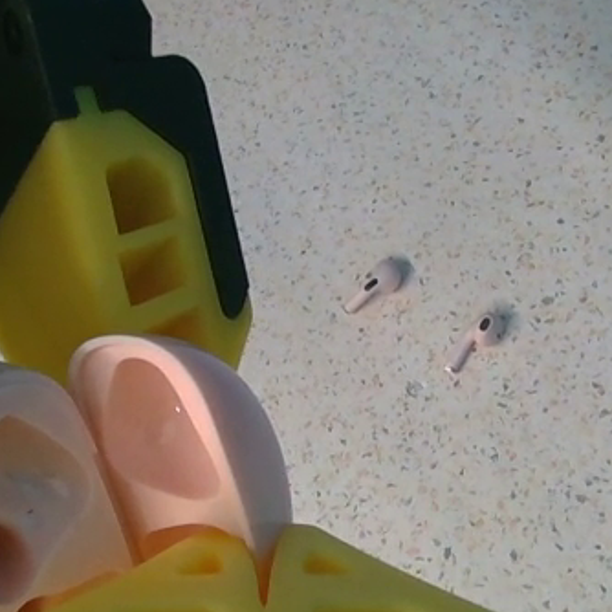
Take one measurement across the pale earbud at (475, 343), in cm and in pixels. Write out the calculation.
Real size ≈ 3.2 cm
Edge pixels: (449, 370), (499, 320)
Size in the image = √((499 - 449)² + (370 - 320)²) = 71 px
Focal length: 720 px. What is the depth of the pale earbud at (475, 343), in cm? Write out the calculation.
Depth = focal length · real size / size in the image = 720 · 3.2 / 71 = 32.5 cm
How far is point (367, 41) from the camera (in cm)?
41.8
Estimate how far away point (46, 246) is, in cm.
10.2
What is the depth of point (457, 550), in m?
0.298
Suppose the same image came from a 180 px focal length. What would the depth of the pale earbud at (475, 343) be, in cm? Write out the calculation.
Depth = focal length · real size / size in the image = 180 · 3.2 / 71 = 8.1 cm
